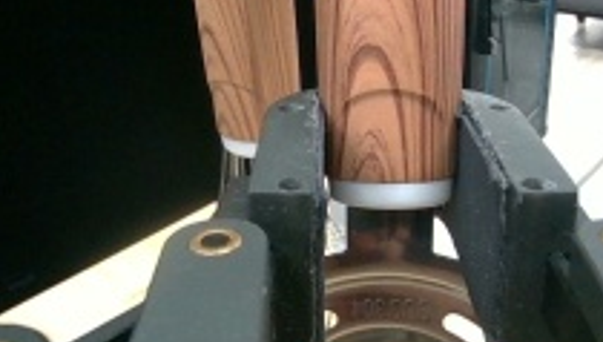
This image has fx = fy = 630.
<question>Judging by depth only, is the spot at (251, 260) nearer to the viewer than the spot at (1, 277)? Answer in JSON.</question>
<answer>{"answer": true}</answer>
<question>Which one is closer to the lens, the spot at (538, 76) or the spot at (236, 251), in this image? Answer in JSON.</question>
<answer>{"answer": "spot at (236, 251)"}</answer>
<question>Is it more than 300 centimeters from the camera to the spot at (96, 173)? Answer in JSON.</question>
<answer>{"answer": false}</answer>
